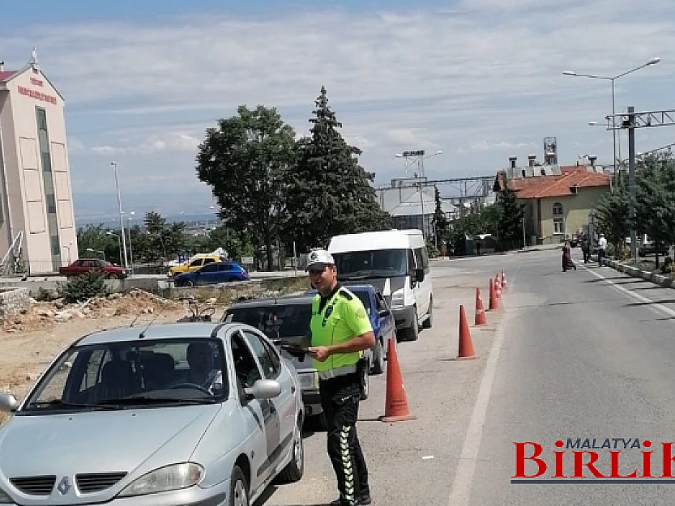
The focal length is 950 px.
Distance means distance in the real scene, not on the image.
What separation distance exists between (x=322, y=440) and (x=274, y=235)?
65536 millimetres

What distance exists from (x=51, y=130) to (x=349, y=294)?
218ft

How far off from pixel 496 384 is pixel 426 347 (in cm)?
566

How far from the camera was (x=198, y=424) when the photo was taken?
5.95 m

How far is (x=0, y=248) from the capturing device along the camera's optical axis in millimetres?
61465

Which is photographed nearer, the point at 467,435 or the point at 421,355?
the point at 467,435

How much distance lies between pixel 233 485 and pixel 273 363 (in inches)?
84.6

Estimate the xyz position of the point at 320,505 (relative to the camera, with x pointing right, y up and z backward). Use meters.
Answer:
(-0.13, -1.95, -7.32)

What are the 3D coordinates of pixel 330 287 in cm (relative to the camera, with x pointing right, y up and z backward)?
(-5, -25, -696)

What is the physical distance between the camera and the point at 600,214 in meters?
65.8

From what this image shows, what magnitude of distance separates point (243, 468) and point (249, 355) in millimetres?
1320

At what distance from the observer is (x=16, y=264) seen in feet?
196

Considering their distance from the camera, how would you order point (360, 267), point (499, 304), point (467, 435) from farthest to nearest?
point (499, 304), point (360, 267), point (467, 435)

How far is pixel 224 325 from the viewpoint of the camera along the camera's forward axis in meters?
7.52

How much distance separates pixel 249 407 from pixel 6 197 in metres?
59.5

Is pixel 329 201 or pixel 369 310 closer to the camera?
pixel 369 310

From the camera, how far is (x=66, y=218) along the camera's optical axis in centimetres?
6996

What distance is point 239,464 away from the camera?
6150mm

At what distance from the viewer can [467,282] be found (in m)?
45.8

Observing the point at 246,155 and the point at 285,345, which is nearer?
the point at 285,345

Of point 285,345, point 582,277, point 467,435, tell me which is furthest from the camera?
point 582,277

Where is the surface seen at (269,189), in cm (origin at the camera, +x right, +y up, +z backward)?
(-537, 498, -7478)

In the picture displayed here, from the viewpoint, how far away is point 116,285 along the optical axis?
41.4 meters
